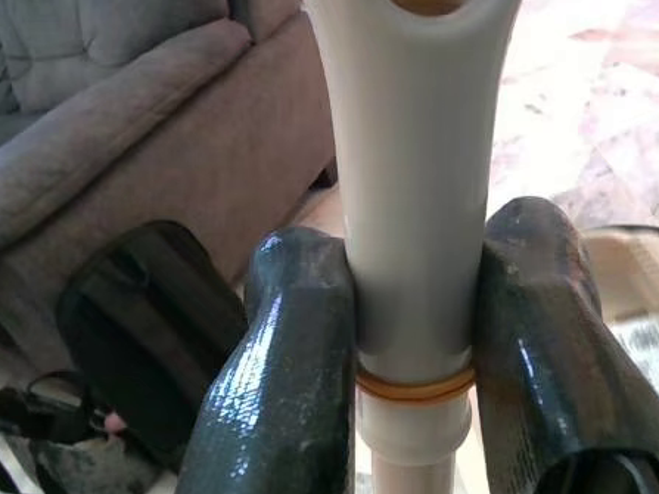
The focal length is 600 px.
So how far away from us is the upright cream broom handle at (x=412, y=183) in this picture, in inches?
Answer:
Roughly 3.0 inches.
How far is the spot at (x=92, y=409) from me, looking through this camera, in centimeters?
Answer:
Roughly 98.9 centimeters.
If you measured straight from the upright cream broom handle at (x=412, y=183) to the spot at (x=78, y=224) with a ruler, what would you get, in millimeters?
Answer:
Roughly 950 millimeters.
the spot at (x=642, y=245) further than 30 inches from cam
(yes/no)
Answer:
No.
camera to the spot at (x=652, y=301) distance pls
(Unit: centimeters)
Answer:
Roughly 53.6 centimeters.
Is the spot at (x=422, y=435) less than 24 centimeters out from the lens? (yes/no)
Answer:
Yes.
